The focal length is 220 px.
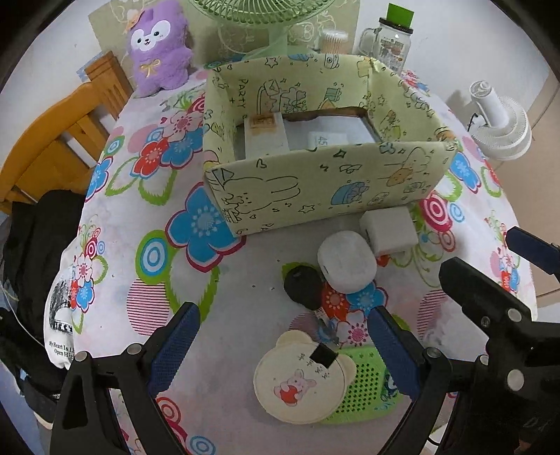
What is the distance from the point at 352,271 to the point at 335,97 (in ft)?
0.676

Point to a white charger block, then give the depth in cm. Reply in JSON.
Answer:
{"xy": [387, 231], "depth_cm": 17.3}

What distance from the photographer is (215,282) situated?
0.602ft

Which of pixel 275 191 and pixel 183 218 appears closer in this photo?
pixel 275 191

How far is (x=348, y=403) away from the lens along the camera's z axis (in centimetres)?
13.8

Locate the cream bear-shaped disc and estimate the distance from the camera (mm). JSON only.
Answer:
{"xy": [301, 380], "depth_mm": 141}

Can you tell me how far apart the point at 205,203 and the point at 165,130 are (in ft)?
0.556

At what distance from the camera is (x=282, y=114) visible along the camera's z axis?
0.752ft

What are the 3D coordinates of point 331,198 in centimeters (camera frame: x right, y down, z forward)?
(3.7, -3.4, 15.7)

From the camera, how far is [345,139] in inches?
7.63

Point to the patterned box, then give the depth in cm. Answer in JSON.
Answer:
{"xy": [314, 185], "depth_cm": 13.5}

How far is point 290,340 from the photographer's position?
0.156 meters

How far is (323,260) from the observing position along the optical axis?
0.174 metres

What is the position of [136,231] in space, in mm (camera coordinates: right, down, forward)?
(-164, -14, 202)

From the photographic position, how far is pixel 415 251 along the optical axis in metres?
0.191

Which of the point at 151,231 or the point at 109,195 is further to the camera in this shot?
the point at 109,195

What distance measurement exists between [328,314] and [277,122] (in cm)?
20.1

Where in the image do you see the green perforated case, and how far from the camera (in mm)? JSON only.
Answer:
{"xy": [364, 384], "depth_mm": 144}

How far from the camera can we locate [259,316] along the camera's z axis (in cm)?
17.4

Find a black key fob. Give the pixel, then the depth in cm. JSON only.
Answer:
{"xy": [303, 284], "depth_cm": 17.9}

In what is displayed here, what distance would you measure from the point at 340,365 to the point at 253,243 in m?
0.129

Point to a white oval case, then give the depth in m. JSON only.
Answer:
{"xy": [346, 263], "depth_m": 0.169}
